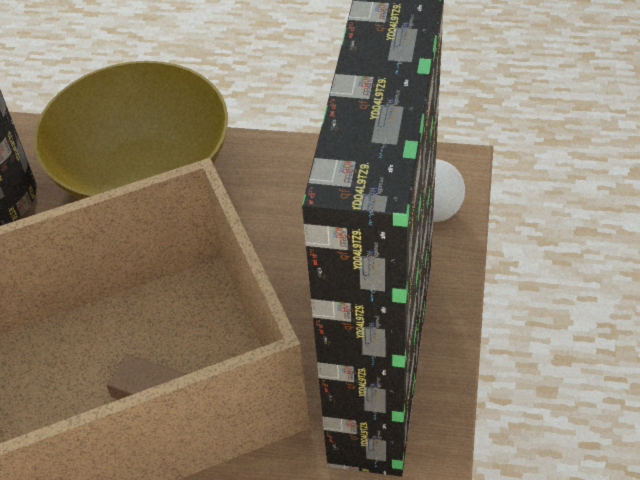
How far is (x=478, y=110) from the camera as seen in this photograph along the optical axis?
2.297 meters

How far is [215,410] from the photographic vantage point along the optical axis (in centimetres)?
76.4

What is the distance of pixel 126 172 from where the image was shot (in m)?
1.020

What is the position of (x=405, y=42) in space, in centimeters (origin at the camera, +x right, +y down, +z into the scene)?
(5.3, -12.3, 65.9)

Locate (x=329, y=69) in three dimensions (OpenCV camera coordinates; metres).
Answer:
(0.022, -0.388, 2.406)

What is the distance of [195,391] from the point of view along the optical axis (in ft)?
2.417

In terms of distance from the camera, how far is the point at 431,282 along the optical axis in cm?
92.2

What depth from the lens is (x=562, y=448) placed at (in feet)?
5.824

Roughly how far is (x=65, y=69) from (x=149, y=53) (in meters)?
0.197

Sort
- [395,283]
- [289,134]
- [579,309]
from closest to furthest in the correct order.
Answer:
[395,283] < [289,134] < [579,309]

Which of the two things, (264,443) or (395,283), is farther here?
(264,443)

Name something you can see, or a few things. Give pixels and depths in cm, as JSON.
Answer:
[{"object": "box", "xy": [374, 228], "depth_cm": 58.3}]

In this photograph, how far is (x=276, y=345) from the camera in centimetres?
74.5

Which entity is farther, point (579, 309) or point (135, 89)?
point (579, 309)

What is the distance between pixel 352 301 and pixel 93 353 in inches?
13.06

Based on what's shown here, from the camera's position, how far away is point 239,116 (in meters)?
2.324

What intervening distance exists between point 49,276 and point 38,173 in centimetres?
18.5

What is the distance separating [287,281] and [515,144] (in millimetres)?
1390
